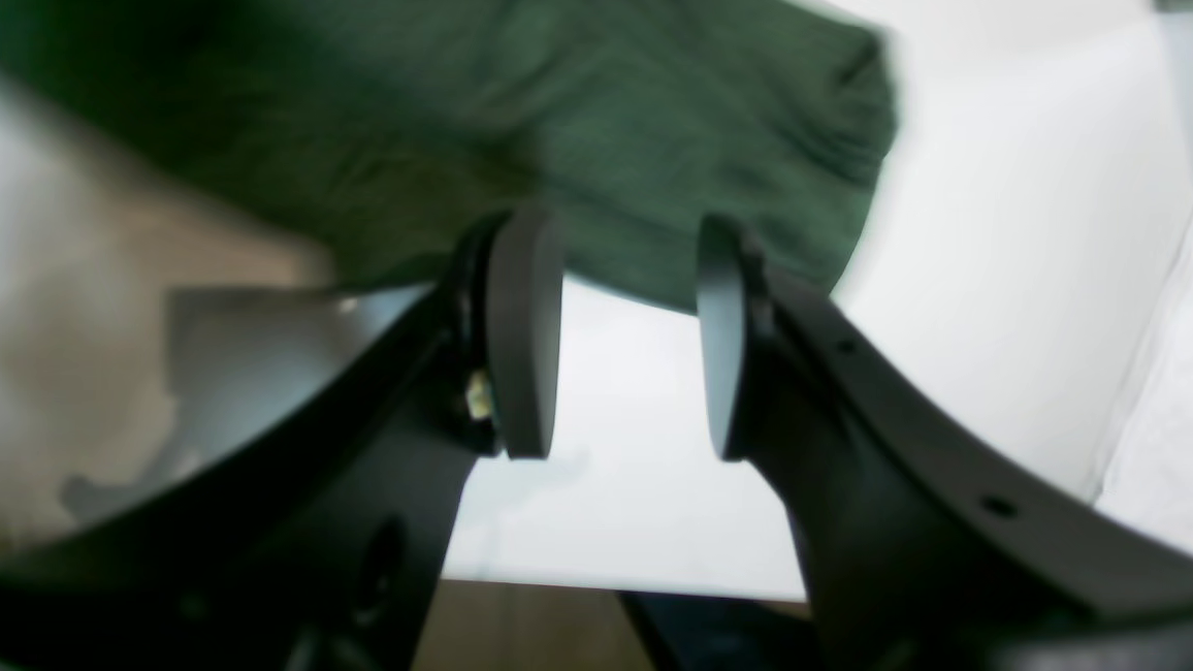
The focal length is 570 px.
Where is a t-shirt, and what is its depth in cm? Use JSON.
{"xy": [581, 84], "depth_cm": 20.6}
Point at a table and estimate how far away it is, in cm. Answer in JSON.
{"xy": [992, 288], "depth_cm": 30.8}
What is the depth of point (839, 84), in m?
0.243
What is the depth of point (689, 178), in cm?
22.8
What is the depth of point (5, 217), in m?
0.152
